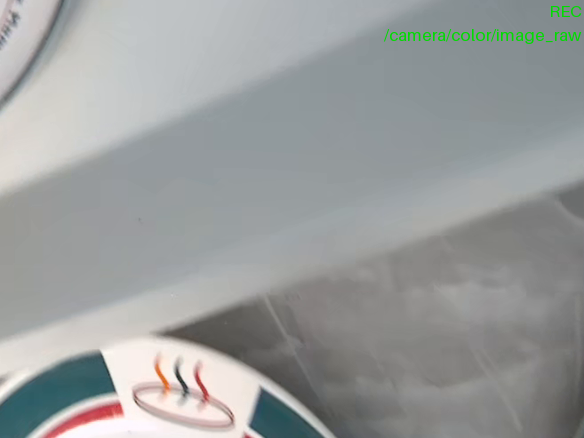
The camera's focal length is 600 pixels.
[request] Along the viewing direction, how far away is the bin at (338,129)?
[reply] 24.5 cm.
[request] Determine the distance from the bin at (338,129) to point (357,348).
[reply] 7.7 cm.
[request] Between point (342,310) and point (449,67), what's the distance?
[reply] 9.0 cm.
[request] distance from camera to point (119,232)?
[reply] 25.0 cm.
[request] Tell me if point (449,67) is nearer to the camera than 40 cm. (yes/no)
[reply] Yes.
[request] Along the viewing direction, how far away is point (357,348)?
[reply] 23.5 cm.
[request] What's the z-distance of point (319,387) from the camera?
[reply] 23.5 cm.
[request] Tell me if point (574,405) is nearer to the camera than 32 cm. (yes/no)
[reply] Yes.
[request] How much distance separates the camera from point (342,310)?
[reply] 23.9 cm.
